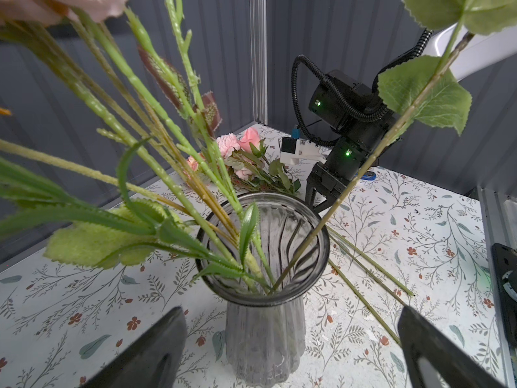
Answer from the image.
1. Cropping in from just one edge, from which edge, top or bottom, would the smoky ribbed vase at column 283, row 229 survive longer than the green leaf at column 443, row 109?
Top.
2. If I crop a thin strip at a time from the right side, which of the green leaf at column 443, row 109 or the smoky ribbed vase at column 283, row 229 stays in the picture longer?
The smoky ribbed vase.
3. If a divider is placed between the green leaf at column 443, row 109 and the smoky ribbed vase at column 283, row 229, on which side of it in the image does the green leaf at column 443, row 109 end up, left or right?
Right.
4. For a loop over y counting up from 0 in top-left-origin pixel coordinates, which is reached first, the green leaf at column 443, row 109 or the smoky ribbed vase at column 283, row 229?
The green leaf.
